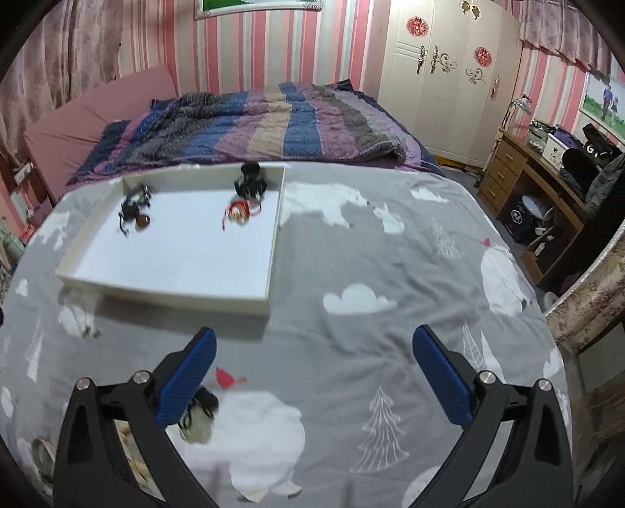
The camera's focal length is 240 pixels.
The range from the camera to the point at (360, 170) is 43.9 cm.
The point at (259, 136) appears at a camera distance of 102.4 cm.
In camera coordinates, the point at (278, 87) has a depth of 199.6 cm.
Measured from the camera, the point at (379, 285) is 26.9 cm away.
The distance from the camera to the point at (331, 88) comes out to 203.1 cm.
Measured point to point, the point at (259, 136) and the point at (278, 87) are 151.2 cm apart.
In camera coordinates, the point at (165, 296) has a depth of 20.7 cm.
